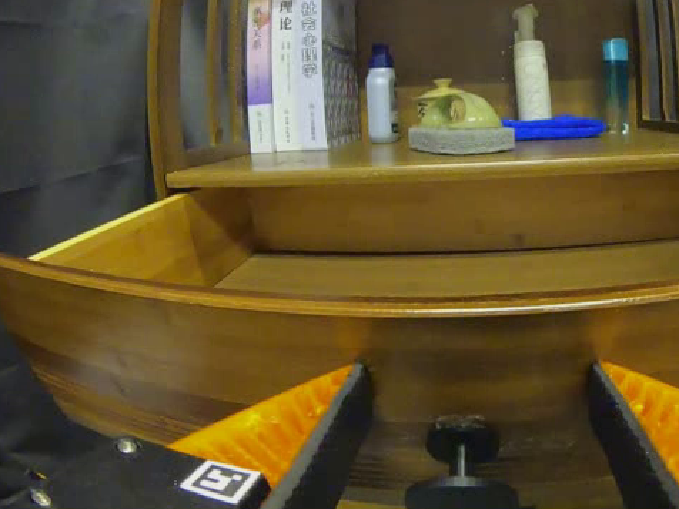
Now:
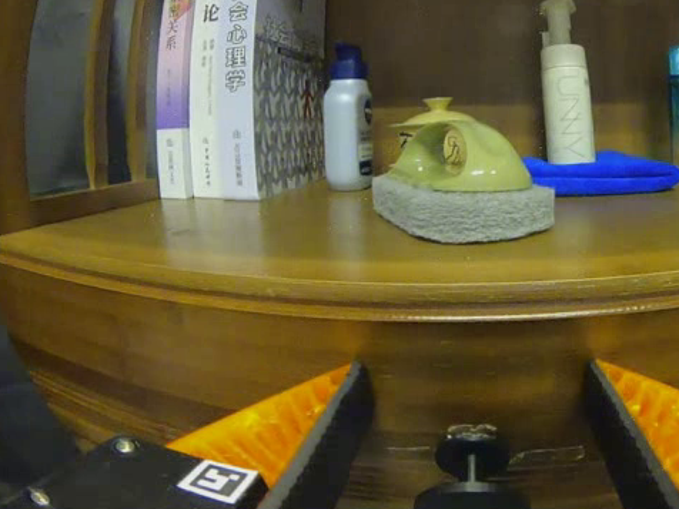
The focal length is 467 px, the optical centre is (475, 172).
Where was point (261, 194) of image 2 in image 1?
[328, 146]
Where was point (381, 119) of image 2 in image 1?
[404, 94]
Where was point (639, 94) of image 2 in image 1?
[589, 73]
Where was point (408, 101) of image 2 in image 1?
[422, 82]
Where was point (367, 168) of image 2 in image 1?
[396, 128]
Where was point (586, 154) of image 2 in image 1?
[545, 115]
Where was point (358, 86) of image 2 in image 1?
[388, 72]
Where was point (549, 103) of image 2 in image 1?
[519, 81]
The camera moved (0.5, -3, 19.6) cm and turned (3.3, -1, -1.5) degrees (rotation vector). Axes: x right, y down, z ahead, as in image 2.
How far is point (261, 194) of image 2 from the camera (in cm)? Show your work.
Match in image 1: (328, 146)
Lens distortion: too large to triangulate
Estimated depth ≈ 33.9 cm
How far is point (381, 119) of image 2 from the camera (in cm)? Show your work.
Match in image 1: (404, 94)
Lens distortion: too large to triangulate
Estimated depth ≈ 50.1 cm
